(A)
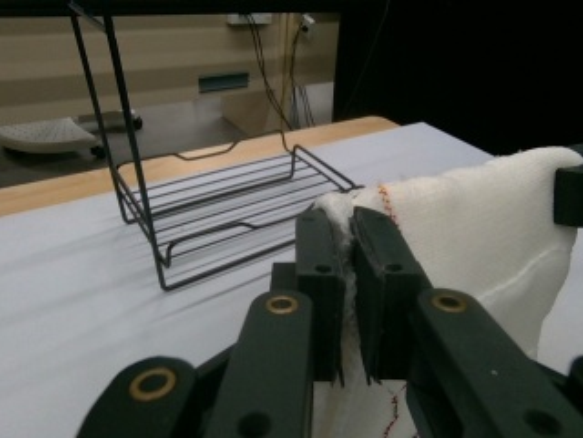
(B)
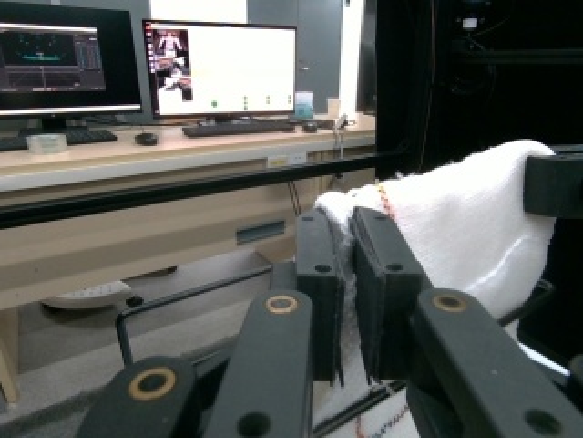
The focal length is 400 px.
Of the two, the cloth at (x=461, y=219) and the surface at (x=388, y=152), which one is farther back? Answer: The surface at (x=388, y=152) sits farther back.
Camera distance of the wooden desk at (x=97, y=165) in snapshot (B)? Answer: Close to 114.9 centimeters.
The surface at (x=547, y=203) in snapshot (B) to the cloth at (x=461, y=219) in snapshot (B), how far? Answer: That's roughly 3.6 centimeters.
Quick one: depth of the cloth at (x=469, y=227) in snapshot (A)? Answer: Around 13.2 centimeters.
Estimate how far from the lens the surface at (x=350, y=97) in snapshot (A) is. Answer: 161.6 centimeters, roughly.
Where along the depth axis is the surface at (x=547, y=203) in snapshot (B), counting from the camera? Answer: The surface at (x=547, y=203) in snapshot (B) sits about 16.1 centimeters away.
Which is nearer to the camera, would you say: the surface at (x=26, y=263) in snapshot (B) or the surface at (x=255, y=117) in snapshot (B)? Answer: That's the surface at (x=26, y=263) in snapshot (B).
